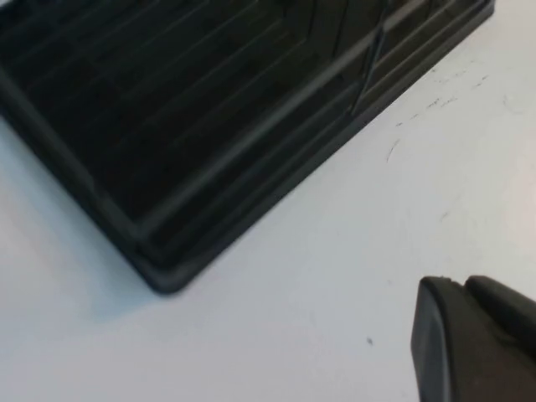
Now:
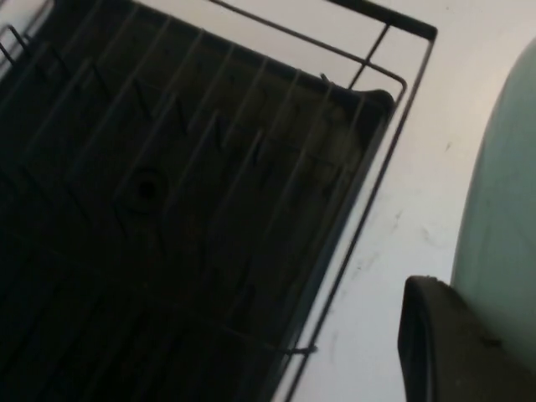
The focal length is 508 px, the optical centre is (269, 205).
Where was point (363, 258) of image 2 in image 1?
[430, 79]
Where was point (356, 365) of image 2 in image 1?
[391, 152]
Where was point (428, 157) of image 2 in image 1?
[521, 21]
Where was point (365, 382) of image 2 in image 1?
[394, 165]
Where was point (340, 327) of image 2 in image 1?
[388, 123]
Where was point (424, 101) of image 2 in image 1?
out of view
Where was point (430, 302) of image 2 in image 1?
on the gripper
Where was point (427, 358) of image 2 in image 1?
on the gripper
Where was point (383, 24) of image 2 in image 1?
out of view
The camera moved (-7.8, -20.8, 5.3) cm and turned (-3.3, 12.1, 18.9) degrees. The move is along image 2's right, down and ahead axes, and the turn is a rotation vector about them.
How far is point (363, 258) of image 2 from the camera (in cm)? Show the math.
In image 1: (430, 79)
Lens distortion: small
With the camera's turn undone = (430, 79) rotated by (3.3, -12.1, -18.9) degrees = (269, 25)
Parallax in y = 25 - 258 = -233 px
Pixels from centre = 25 - 205 = -180 px
Depth = (focal length * move down - pixels from centre * move ahead) / parallax = (508 * (-20.8) - (-180) * 5.3) / (-233) = (-10566.4 - (-954)) / (-233) = -9612.4 / (-233) = 41.3 cm
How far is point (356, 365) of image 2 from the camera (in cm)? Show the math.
In image 1: (391, 152)
Lens distortion: small
With the camera's turn undone = (391, 152) rotated by (3.3, -12.1, -18.9) degrees = (256, 105)
Parallax in y = 105 - 365 = -260 px
Pixels from centre = 105 - 205 = -100 px
Depth = (focal length * move down - pixels from centre * move ahead) / parallax = (508 * (-20.8) - (-100) * 5.3) / (-260) = (-10566.4 - (-530)) / (-260) = -10036.4 / (-260) = 38.6 cm
